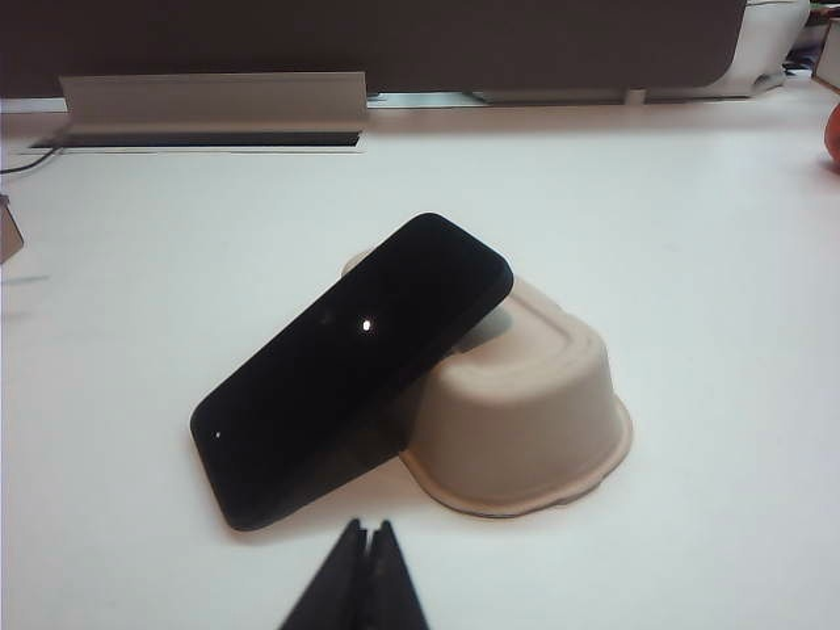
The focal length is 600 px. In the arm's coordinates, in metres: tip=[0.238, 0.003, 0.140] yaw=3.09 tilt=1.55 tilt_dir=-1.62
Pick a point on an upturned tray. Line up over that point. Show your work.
Upturned tray: pixel (525, 400)
Going straight down, the gripper lands: below the picture
Gap right in the picture ≈ 0.045 m
Gap up in the picture ≈ 0.124 m
Picture right, in the arm's axes = (cos(yaw), sin(yaw)) = (cos(3.09), sin(3.09)) = (-0.999, 0.052)
Picture up, in the arm's axes = (-sin(yaw), cos(yaw)) = (-0.052, -0.999)
Move = gap right × picture right + gap up × picture up = 0.045 × (-0.999, 0.052) + 0.124 × (-0.052, -0.999) = (-0.051, -0.122) m
Target = tip + move = (0.238, 0.003) + (-0.051, -0.122) = (0.187, -0.119) m
Distance to move = √((-0.051)² + (-0.122)²) = 0.132 m
Lined up to begin with (within 0.02 m)? 0.132 ≥ 0.02, so no
